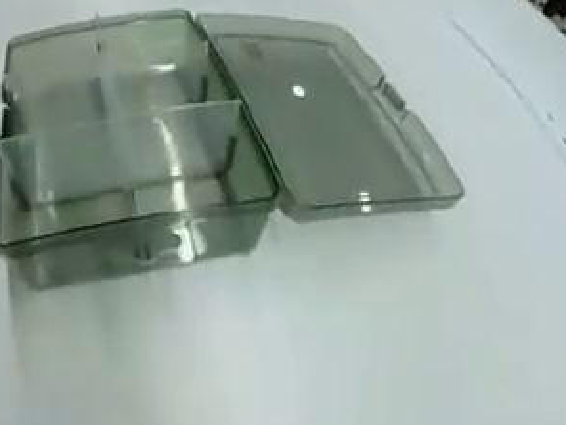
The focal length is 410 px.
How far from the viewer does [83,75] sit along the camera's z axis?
0.777ft

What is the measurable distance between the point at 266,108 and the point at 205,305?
11.2 centimetres

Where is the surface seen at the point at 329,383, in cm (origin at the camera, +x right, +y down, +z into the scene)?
(2.4, 7.4, 16.9)

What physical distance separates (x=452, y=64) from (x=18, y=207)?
0.41 metres

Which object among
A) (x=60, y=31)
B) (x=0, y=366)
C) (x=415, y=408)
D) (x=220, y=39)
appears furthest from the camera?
(x=220, y=39)

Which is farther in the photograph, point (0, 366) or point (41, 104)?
point (41, 104)

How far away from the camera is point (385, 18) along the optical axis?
15.86 inches

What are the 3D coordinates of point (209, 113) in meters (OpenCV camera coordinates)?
(-0.031, -0.045, 0.178)

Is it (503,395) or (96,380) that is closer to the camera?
(96,380)

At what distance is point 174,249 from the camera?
0.17 meters

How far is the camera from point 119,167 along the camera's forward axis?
0.19 meters

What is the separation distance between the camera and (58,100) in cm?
22.8

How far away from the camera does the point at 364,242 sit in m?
0.22

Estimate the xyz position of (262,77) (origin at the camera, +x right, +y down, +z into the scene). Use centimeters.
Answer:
(-0.8, -8.2, 23.7)

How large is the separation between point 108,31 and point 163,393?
211 millimetres

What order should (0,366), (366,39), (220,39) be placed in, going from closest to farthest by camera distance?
(0,366)
(220,39)
(366,39)

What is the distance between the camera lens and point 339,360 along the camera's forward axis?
17.7 centimetres

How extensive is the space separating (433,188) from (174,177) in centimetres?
14.3

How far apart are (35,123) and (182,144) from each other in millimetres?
105

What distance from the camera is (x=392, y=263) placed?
21.5cm

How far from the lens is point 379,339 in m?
0.19

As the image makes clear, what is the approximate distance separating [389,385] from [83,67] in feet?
0.84
